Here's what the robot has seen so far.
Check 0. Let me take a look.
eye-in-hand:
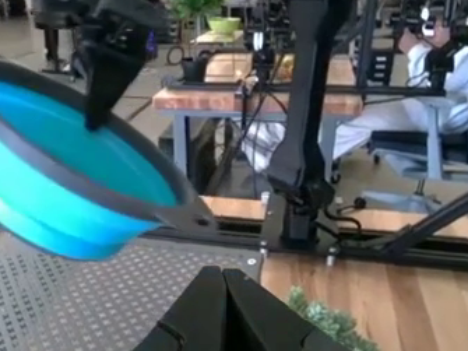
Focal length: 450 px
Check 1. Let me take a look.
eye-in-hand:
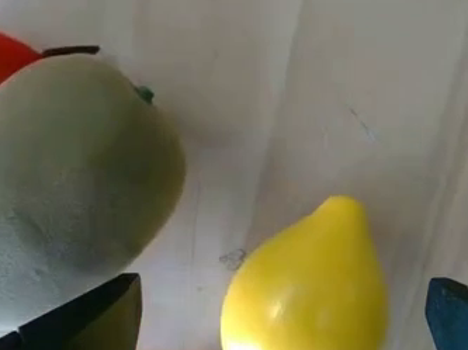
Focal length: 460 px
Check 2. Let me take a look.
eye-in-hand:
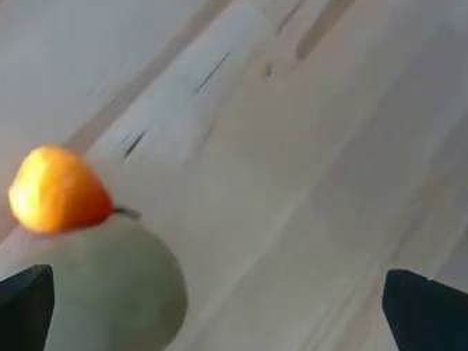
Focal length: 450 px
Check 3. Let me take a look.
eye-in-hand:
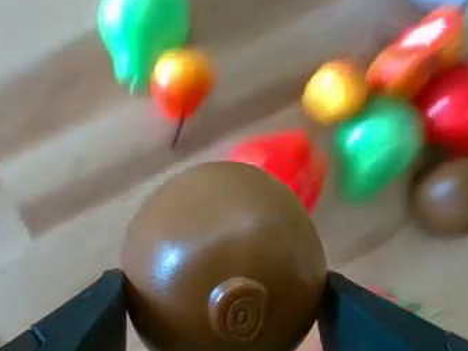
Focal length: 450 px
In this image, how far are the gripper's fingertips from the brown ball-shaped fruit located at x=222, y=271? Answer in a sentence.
Measured from the fingertips, the brown ball-shaped fruit located at x=222, y=271 is 2.1cm away.

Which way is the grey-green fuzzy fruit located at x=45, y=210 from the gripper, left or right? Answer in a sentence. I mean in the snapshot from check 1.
The grey-green fuzzy fruit located at x=45, y=210 is positioned to the gripper's left.

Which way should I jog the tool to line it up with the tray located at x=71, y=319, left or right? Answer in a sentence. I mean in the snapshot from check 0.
Measured against the claw, the tray located at x=71, y=319 lies left.

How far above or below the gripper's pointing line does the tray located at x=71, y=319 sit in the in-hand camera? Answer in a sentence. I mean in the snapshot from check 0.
To bring the jaws onto the tray located at x=71, y=319 vertically in the wrist view, the gripper should travel 18.0cm down.

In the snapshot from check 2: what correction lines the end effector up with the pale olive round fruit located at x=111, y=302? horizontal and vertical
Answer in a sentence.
To point right at the pale olive round fruit located at x=111, y=302, I need to shift 3.1cm left and 1.7cm down.

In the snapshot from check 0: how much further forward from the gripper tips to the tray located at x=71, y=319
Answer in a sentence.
Ignoring sideways offset, the tray located at x=71, y=319 is ahead of the fingertips along the approach axis by 27.1cm.

